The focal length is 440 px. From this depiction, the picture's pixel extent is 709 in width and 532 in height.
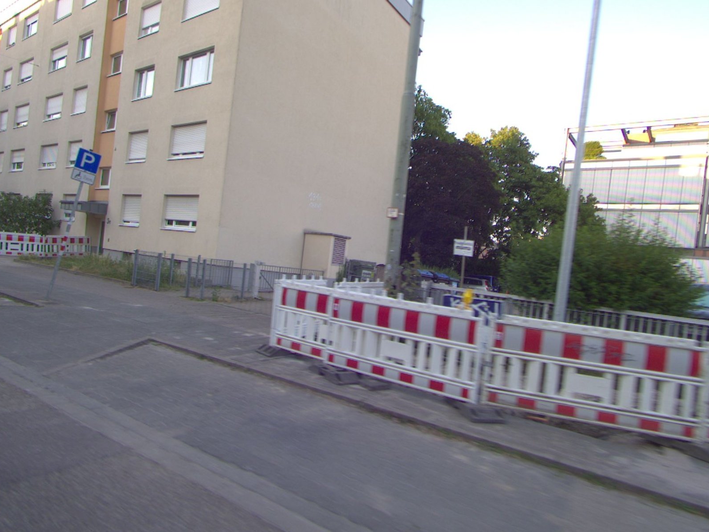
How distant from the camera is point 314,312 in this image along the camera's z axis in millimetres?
6190

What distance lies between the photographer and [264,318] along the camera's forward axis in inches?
408

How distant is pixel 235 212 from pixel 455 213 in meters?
13.7

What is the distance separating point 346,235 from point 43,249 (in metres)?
15.7

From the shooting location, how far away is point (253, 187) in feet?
56.7

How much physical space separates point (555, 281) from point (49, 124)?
29.2m

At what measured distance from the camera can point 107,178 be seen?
23.4m

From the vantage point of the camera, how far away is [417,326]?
5120mm

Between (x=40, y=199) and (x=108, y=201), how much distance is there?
4.88m

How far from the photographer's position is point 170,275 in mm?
14960

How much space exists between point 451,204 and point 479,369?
1928 cm

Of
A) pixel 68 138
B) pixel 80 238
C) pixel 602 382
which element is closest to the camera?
pixel 602 382

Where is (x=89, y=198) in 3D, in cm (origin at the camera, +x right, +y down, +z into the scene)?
(-1338, -324, 2279)

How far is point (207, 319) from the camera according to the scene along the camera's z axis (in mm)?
9335

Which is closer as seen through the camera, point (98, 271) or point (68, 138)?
point (98, 271)

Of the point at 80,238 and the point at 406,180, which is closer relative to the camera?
the point at 406,180

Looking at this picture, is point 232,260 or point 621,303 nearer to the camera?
point 621,303

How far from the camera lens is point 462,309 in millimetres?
8209

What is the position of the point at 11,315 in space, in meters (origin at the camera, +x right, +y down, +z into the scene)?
(-5.96, 0.84, 7.84)

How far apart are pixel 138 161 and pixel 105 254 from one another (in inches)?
184

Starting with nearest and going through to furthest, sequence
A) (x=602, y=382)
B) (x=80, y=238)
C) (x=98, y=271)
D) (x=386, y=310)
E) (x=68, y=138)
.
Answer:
(x=386, y=310) < (x=602, y=382) < (x=98, y=271) < (x=80, y=238) < (x=68, y=138)

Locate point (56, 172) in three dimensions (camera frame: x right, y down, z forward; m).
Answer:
(-16.58, -4.99, 25.24)

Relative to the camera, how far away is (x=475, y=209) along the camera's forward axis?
25.6 metres
